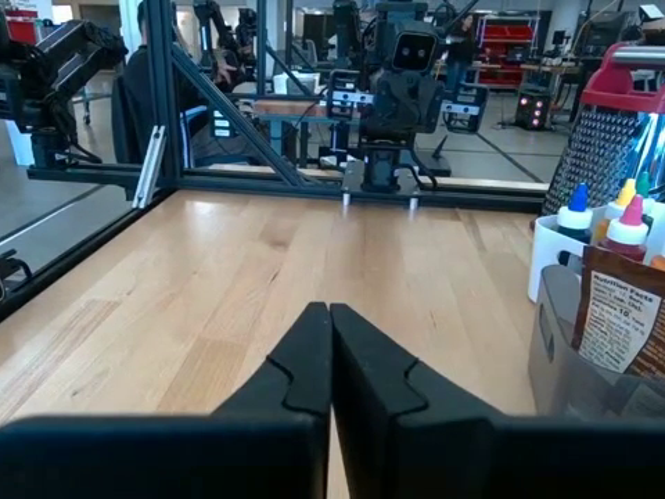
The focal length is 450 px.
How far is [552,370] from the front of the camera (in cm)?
29.9

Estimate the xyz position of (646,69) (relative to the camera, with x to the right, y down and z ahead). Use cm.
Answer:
(36.9, -21.3, 56.7)

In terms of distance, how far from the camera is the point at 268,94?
215.5cm

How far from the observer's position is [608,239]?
42.0cm

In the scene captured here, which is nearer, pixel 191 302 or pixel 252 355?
pixel 252 355

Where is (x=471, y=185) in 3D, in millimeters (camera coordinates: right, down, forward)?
(241, -113, 816)

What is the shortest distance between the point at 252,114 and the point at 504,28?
3648 millimetres

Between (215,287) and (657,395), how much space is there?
366 mm

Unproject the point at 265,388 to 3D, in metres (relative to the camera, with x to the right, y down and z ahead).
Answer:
(-0.010, 0.020, 0.065)

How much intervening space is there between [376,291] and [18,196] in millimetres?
3574

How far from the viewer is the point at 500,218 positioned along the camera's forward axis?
70.8 centimetres

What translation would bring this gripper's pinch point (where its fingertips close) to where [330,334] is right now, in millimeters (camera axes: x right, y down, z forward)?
(0, -2, -23)

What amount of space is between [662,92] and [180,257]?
22.46 inches

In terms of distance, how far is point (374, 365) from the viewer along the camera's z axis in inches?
2.93

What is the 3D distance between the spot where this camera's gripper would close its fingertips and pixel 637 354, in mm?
251

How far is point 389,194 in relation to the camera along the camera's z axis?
73.8cm

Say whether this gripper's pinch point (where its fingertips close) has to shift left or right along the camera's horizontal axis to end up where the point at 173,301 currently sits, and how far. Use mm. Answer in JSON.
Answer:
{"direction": "left", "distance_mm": 158}

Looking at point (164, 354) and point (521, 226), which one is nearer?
point (164, 354)

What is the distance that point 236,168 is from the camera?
0.836m

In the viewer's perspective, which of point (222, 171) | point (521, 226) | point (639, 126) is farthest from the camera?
point (222, 171)

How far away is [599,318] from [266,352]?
0.790ft

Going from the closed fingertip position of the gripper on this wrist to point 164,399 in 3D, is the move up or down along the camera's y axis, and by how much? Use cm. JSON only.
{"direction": "down", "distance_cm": 9.1}

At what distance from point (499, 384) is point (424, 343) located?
6.8 cm

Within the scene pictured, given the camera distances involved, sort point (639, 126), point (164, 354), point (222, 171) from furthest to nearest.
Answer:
1. point (222, 171)
2. point (639, 126)
3. point (164, 354)

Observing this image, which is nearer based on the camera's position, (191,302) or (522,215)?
(191,302)

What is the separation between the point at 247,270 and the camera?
508mm

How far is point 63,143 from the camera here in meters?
0.774
